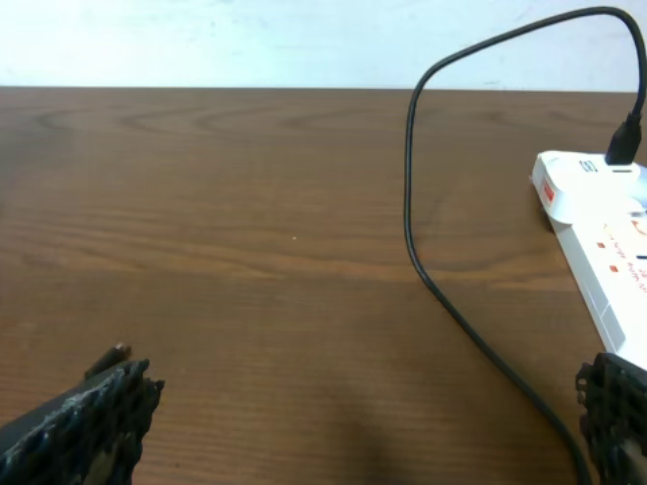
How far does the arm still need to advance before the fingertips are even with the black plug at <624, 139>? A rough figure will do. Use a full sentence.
The along-axis distance from the fingertips to the black plug at <624, 139> works out to 22 cm.
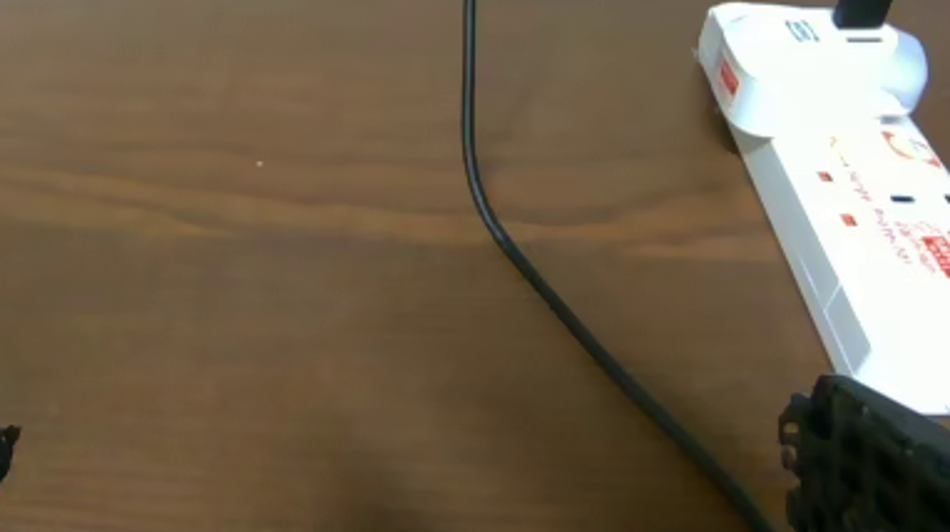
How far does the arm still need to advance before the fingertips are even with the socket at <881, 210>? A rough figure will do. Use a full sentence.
The along-axis distance from the fingertips to the socket at <881, 210> works out to 17 cm.
